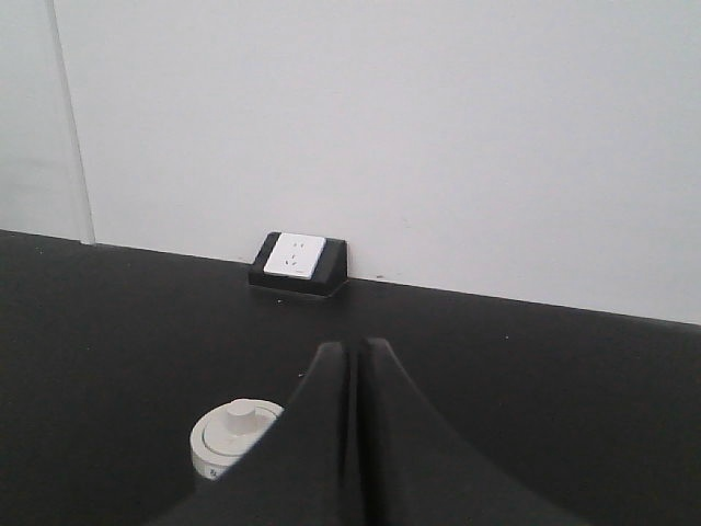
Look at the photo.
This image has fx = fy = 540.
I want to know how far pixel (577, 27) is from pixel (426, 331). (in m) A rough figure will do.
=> Roughly 0.45 m in a straight line.
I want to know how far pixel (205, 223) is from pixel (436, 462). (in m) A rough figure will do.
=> Roughly 0.99 m in a straight line.
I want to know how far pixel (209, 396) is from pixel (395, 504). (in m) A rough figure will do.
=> Roughly 0.59 m in a straight line.
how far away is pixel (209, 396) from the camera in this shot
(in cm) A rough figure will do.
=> I'd say 62 cm.
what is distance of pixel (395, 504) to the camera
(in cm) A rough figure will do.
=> Depth: 7 cm.
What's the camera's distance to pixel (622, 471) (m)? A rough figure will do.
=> Roughly 0.50 m.
